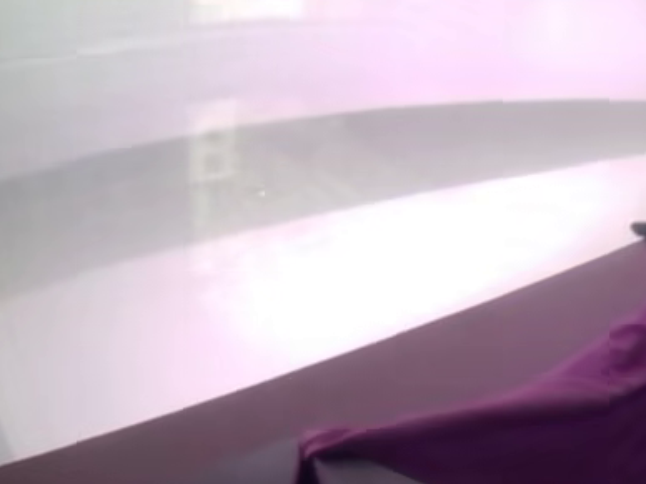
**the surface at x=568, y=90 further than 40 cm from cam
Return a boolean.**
True

